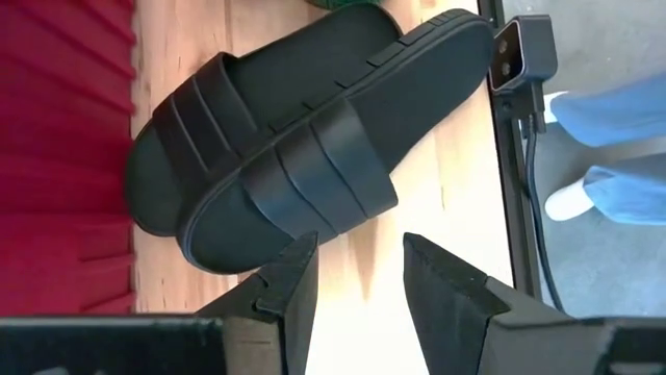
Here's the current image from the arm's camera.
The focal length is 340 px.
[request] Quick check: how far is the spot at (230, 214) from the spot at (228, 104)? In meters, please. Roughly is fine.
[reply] It's about 0.08 meters.
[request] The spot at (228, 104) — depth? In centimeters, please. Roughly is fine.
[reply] Approximately 23 centimeters.
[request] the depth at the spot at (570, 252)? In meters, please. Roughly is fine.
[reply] It's about 1.06 meters away.
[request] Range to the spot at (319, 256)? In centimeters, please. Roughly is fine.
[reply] I'd estimate 28 centimeters.
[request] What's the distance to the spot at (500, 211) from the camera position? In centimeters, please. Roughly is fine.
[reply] 28 centimeters from the camera.
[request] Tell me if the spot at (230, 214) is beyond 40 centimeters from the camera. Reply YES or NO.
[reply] NO.
